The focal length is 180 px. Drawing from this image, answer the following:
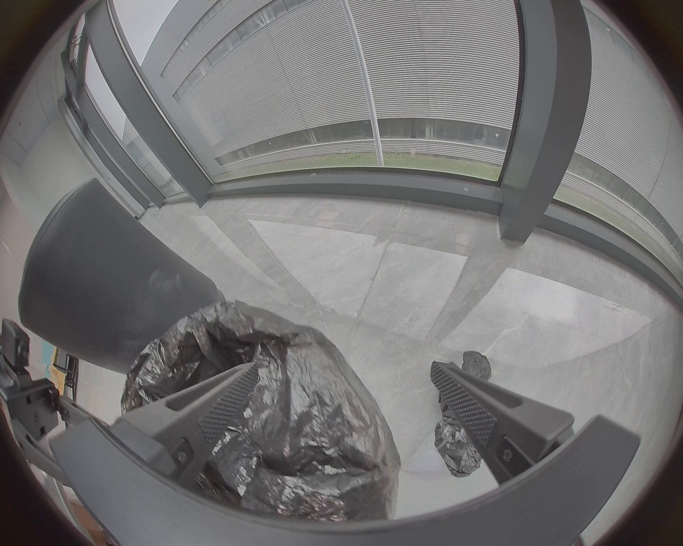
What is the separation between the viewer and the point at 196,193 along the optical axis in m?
0.899

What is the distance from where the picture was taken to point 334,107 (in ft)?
1.372

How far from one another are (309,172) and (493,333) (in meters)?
0.739

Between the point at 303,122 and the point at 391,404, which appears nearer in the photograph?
the point at 391,404

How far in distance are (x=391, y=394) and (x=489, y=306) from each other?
24.2cm

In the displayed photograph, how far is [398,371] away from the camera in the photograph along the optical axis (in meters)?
0.282

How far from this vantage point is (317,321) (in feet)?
1.217

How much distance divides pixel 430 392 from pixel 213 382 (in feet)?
1.020

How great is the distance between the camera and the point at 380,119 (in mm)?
407

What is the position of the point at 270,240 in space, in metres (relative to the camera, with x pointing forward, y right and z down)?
(0.552, -0.219, -0.105)

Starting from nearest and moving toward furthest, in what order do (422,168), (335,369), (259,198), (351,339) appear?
(335,369), (351,339), (422,168), (259,198)

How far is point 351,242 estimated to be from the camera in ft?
1.508

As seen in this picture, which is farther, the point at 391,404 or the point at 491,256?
the point at 491,256

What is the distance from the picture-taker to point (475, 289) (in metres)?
0.314

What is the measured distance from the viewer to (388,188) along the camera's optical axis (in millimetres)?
486

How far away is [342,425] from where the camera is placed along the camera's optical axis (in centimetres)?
7.6

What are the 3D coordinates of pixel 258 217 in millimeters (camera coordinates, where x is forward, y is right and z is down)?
(649, -311, -214)

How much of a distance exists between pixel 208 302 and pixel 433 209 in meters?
0.622

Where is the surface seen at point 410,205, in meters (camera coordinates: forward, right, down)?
(0.480, 0.196, -0.190)

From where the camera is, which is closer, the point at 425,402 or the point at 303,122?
the point at 425,402

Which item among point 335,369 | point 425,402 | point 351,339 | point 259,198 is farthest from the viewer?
point 259,198

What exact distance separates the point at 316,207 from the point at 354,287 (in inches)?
13.00

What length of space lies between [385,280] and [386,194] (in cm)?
27.7
